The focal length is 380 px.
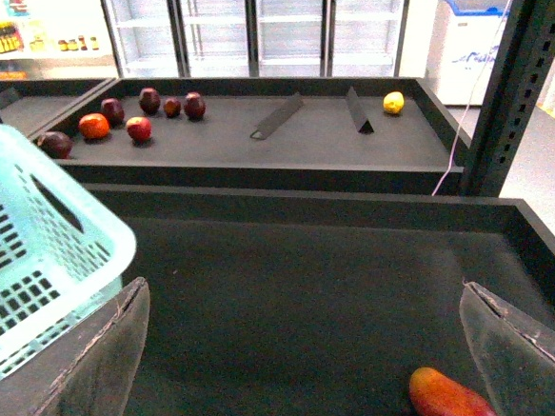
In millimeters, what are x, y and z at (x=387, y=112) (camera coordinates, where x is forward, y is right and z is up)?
(1314, 382, 330)

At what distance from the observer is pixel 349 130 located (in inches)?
46.70

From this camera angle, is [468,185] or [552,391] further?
[468,185]

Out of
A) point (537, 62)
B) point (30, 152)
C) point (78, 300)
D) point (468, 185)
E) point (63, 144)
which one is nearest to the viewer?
point (78, 300)

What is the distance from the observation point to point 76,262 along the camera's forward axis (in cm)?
48.5

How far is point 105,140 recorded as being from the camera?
115.4 centimetres

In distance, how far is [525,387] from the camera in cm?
7.7

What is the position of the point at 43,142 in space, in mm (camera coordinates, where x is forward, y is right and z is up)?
(1023, -641, 180)

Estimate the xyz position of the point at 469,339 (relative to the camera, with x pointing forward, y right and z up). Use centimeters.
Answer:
(9.6, 4.9, -3.3)

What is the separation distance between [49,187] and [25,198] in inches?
5.70

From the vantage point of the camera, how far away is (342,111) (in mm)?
1330

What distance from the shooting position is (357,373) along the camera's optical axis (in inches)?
20.15

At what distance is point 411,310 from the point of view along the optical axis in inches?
23.69

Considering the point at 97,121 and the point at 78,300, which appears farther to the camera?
the point at 97,121

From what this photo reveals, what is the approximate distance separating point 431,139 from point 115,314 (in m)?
1.167

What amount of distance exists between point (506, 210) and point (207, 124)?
89.9 centimetres

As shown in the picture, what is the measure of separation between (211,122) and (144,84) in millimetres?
437

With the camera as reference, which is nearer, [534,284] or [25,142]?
[25,142]

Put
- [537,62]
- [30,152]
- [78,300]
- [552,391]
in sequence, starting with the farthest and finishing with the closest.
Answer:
[537,62], [30,152], [78,300], [552,391]

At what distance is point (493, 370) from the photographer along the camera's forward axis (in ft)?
0.284

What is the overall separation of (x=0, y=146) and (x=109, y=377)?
49.6cm

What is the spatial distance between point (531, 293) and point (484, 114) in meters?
0.329

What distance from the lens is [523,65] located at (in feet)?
2.007
